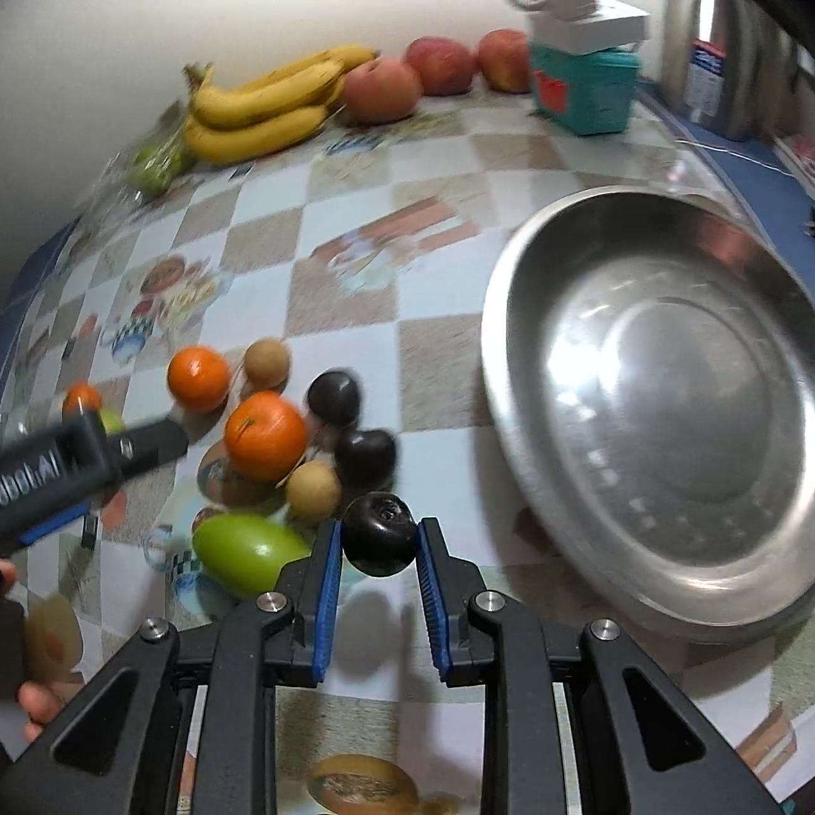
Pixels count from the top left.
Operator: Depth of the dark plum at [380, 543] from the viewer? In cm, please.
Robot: It's roughly 10.9 cm from the lens.
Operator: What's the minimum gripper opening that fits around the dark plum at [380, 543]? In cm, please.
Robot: 2.3 cm wide.
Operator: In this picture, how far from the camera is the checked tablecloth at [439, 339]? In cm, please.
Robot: Roughly 18.8 cm from the viewpoint.
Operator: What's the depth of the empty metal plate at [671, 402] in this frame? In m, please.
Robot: Somewhere near 0.146 m.
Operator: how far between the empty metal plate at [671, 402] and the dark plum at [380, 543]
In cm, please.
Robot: roughly 15.6 cm
